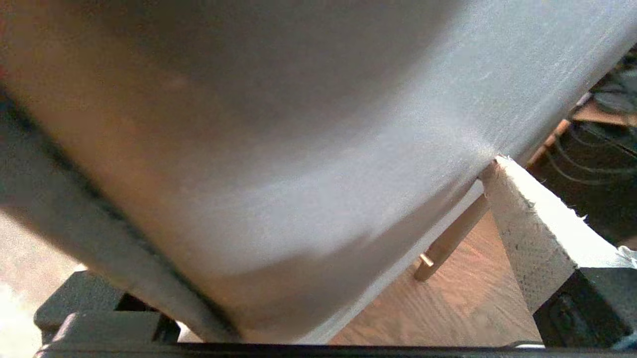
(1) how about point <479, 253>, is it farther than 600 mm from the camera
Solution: Yes.
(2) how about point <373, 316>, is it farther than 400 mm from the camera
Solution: Yes.
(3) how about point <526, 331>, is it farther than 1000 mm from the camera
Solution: No.
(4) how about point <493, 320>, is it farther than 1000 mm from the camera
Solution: No.
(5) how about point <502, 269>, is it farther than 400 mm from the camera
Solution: Yes.
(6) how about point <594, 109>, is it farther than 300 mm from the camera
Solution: Yes.
